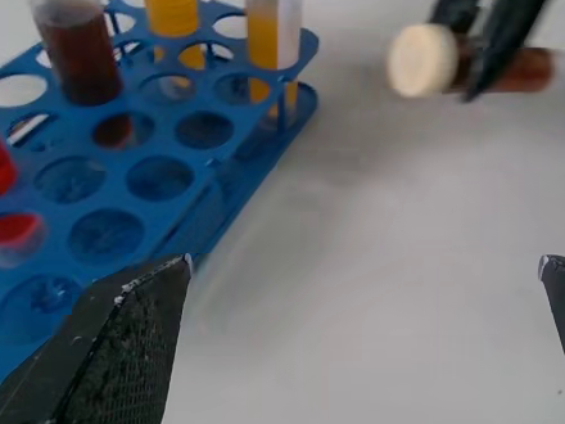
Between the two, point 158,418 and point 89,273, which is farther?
point 89,273

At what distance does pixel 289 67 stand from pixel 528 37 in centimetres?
12.2

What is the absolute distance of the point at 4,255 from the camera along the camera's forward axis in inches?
8.36

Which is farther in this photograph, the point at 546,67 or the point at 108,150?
the point at 546,67

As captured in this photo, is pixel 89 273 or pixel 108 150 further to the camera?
pixel 108 150

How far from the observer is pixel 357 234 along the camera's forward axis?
10.13 inches

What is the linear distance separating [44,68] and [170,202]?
0.377 feet

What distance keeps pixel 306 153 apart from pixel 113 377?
238 mm

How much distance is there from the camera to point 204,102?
0.840 feet

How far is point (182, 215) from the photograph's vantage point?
0.700ft

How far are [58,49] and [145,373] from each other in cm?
19.4

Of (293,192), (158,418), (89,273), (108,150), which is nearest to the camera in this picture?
(158,418)

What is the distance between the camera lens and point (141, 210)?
21.1cm

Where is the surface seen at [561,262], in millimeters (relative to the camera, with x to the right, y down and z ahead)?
(51, 9, 89)

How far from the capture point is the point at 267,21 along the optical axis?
25.6 centimetres

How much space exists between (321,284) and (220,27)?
181 mm

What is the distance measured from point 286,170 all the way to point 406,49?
92 mm

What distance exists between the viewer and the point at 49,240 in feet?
0.661

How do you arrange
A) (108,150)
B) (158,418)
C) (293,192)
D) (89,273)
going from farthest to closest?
(293,192), (108,150), (89,273), (158,418)

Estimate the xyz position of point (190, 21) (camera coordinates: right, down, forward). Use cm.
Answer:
(-5.1, -10.7, 29.2)

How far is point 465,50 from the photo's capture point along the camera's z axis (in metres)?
0.257

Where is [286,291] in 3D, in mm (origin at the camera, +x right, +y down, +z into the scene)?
(2, 37, 234)

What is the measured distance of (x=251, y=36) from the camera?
0.266 meters
